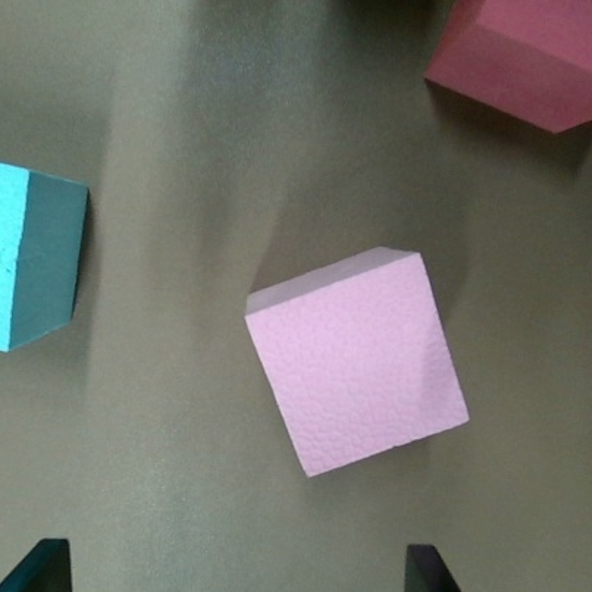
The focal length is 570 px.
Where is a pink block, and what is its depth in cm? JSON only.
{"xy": [347, 337], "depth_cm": 18.4}
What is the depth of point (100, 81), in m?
0.226
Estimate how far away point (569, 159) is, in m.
0.231
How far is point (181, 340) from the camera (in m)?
0.249
